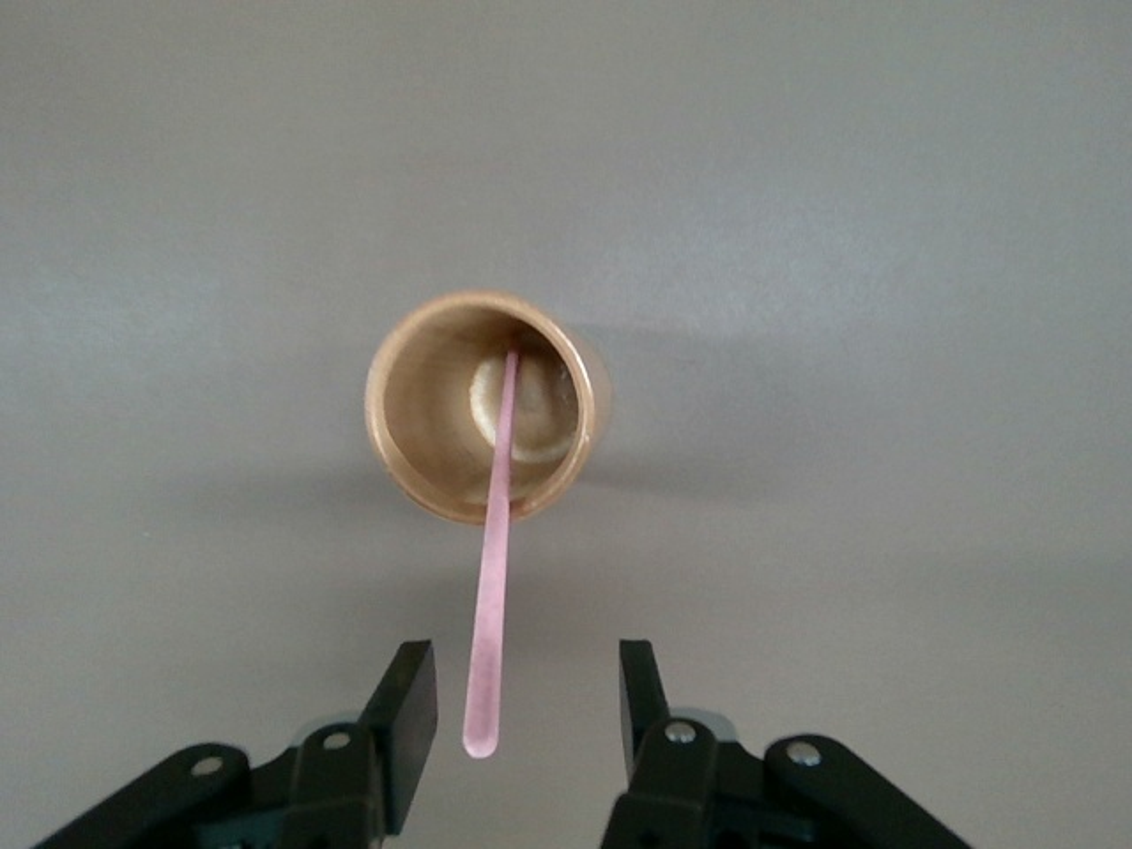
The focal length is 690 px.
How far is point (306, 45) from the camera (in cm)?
35.7
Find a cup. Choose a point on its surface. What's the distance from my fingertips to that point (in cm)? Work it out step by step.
Where the fingertips would meet: at (525, 676), depth ≈ 16.4 cm
Cup: at (434, 384), depth ≈ 30.7 cm
Forward = object depth − fingertip depth = 30.7 − 16.4 = 14.3 cm
Right of the fingertips ≈ -5.0 cm
Down from the fingertips ≈ -7.9 cm
Distance = √(forward² + right² + down²) = √(14.3² + (-5.0)² + (-7.9)²) = 17.1 cm
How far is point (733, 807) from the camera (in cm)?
10.4
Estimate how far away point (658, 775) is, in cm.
10.4
